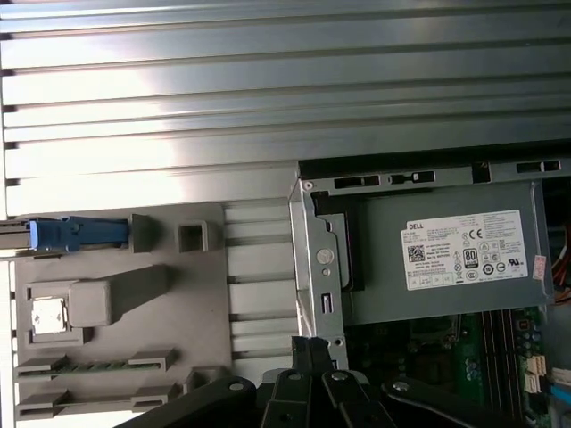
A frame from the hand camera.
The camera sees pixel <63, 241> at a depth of 22.9 centimetres.
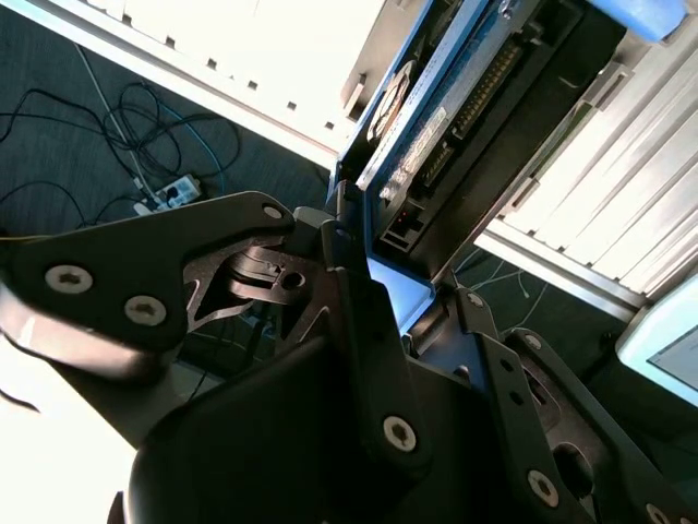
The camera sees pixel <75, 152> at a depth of 136.6 centimetres.
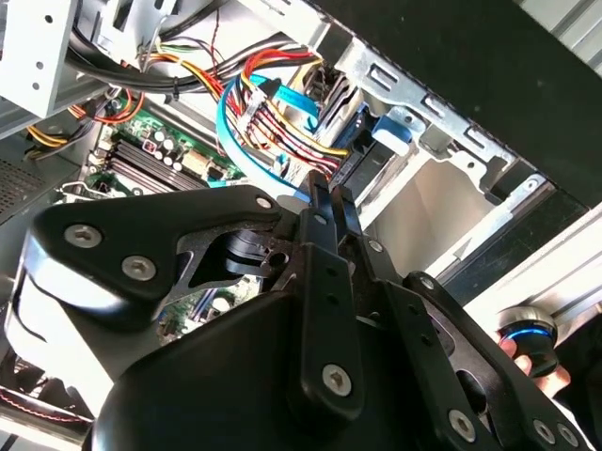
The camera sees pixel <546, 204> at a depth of 15.4 centimetres.
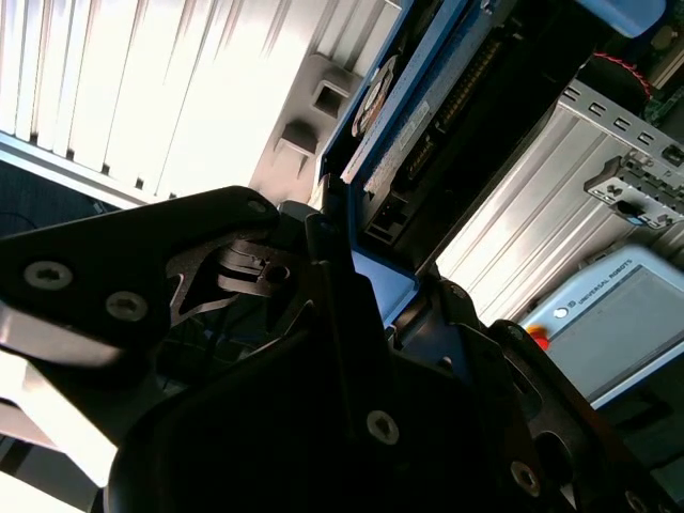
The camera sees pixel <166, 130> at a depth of 46.2 centimetres.
